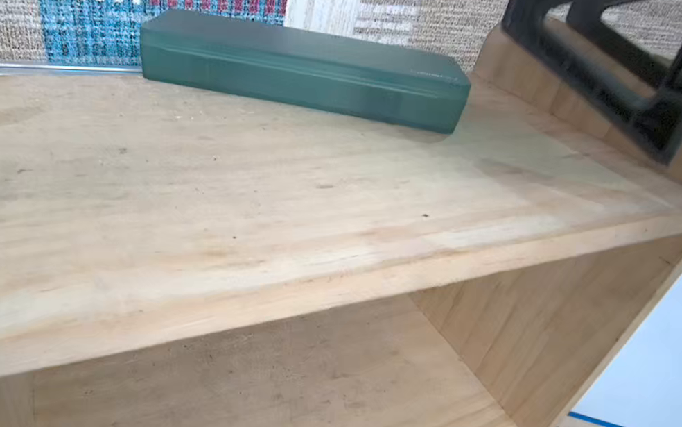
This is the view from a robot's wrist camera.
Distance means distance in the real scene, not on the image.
line length the point at <580, 361> to the point at <622, 306> = 0.051 metres.
the point at <613, 337> ↔ the point at <598, 197> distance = 0.132 metres.
the point at <494, 57> → the point at <231, 222> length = 0.303 metres.
viewer distance to the point at <231, 222> = 0.165 metres.
the point at <622, 306> depth from viewpoint = 0.328 metres.
the point at <494, 57> distance from viewpoint = 0.400 metres.
farther object (the point at <598, 197> | the point at <613, 337>) = The point at <613, 337>.
the point at <593, 7> range from camera = 0.191 metres.
